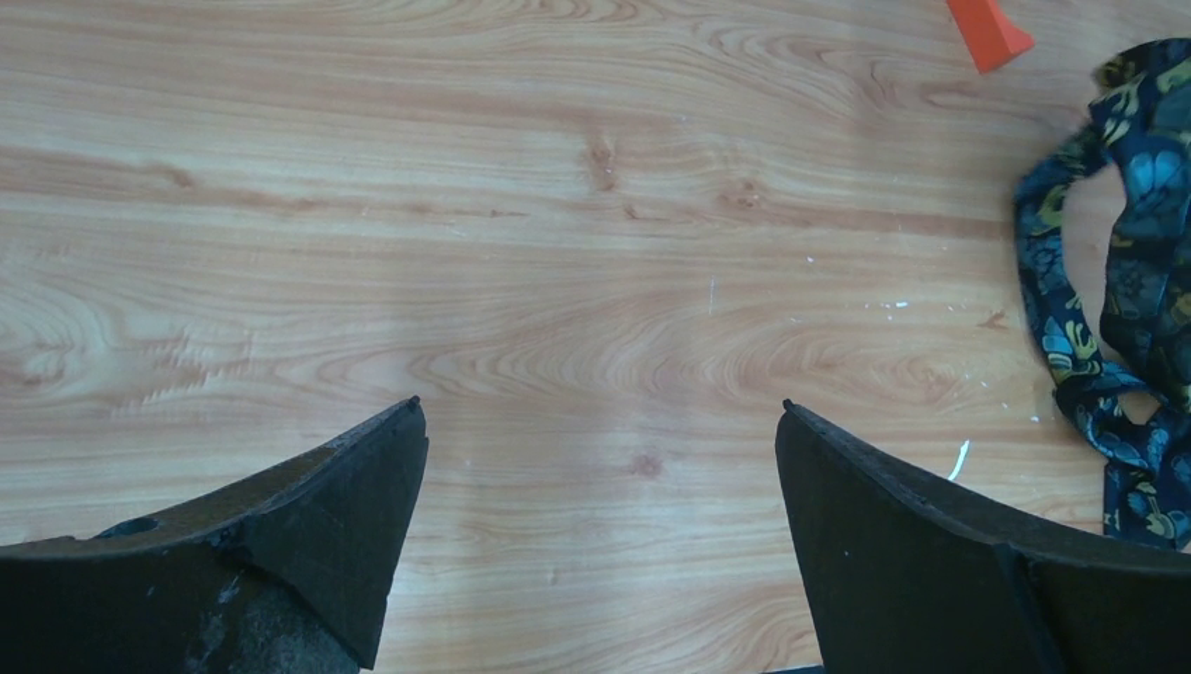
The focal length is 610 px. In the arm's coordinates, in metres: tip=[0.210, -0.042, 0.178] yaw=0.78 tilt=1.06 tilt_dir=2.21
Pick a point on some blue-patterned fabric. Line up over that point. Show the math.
Blue-patterned fabric: at (1135, 134)
Spot straight below the gripper: (517, 424)
Error right in the image ≈ 0.318 m
Error up in the image ≈ 0.158 m
Image right, in the arm's axes = (cos(yaw), sin(yaw)) = (cos(0.78), sin(0.78)) = (0.711, 0.703)
Image up, in the arm's axes = (-sin(yaw), cos(yaw)) = (-0.703, 0.711)
Move = error right × image right + error up × image up = 0.318 × (0.711, 0.703) + 0.158 × (-0.703, 0.711) = (0.115, 0.336) m
New position = tip + move = (0.210, -0.042) + (0.115, 0.336) = (0.325, 0.294) m
Length of the move = √(0.115² + 0.336²) = 0.355 m
Lined up to begin with (within 0.02 m)? 0.355 ≥ 0.02, so no
